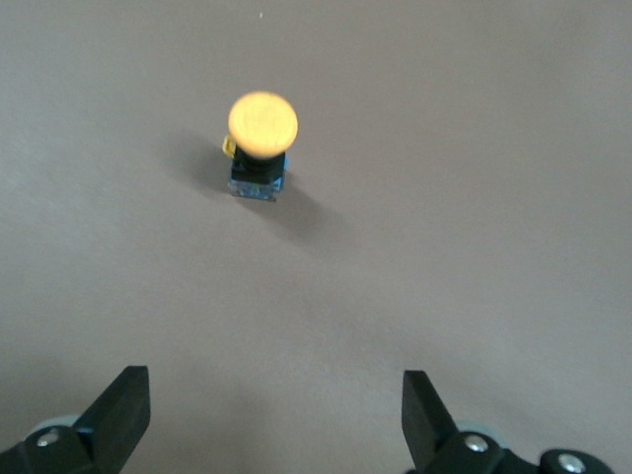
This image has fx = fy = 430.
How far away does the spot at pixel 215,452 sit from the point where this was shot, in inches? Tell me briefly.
From the lens, the spot at pixel 215,452 is about 9.9 in away.
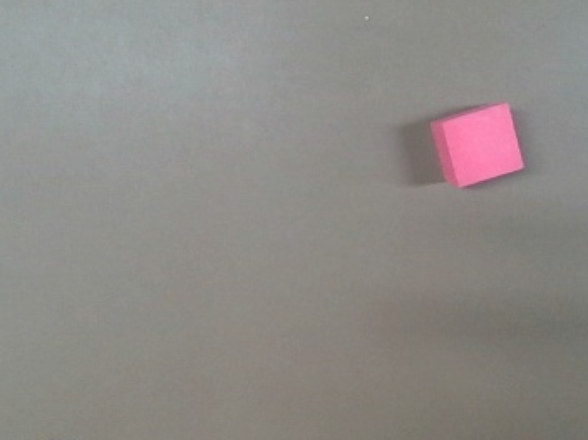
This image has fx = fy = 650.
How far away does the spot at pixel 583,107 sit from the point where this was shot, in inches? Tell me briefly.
From the lens, the spot at pixel 583,107 is about 23.9 in away.
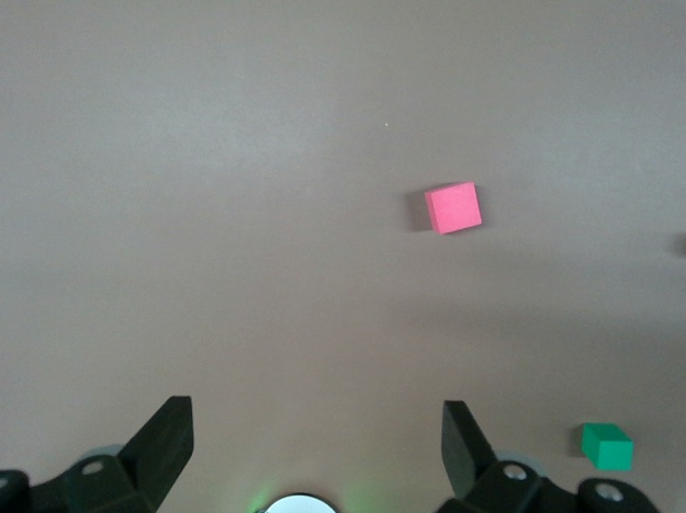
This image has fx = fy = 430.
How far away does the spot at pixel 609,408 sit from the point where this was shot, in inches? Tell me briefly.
From the lens, the spot at pixel 609,408 is about 26.7 in away.
